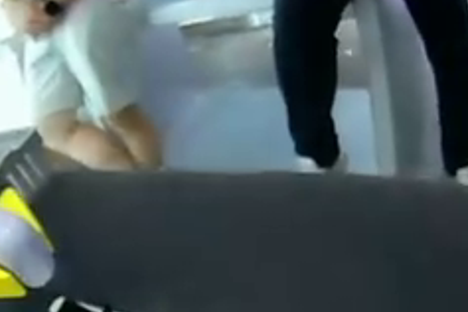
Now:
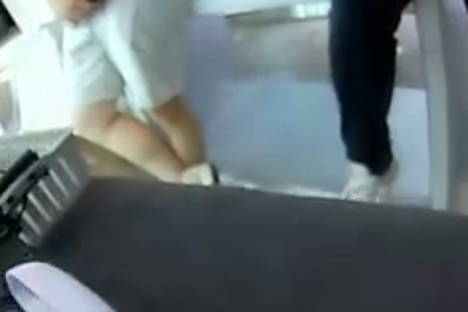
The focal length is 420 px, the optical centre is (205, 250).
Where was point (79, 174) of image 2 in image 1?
[43, 168]
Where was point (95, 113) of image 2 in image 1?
[55, 123]
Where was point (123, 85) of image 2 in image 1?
[82, 95]
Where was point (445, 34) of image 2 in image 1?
[386, 34]
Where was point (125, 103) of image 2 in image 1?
[84, 112]
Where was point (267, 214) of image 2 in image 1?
[211, 187]
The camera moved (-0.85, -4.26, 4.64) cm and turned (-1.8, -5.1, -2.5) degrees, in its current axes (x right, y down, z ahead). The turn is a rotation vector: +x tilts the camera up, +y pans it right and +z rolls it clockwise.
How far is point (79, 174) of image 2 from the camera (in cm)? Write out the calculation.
In image 1: (43, 168)
Lens distortion: too large to triangulate
Depth by eye ≈ 50.8 cm
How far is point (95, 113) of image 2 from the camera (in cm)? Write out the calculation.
In image 1: (55, 123)
Lens distortion: too large to triangulate
Depth by eye ≈ 120.6 cm
